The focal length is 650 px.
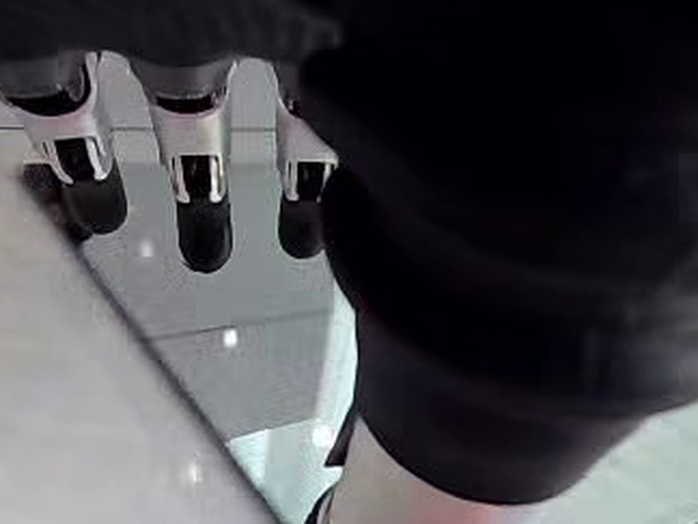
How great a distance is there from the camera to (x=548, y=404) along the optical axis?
0.078m

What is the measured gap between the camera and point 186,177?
0.179m

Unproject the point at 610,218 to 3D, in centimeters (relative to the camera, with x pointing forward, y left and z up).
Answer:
(6.4, -2.4, 0.4)

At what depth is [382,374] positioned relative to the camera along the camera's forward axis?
0.291 ft

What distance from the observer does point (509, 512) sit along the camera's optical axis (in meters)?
0.139

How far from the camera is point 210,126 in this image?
16.3cm

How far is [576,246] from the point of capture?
6.6 centimetres

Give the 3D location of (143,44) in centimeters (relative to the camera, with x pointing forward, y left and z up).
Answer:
(8.3, 2.6, 2.7)

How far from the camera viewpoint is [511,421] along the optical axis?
0.083 m

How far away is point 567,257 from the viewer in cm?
6.8

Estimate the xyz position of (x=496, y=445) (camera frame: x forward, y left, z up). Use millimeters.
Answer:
(88, -20, -25)

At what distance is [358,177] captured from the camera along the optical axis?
8.1 cm
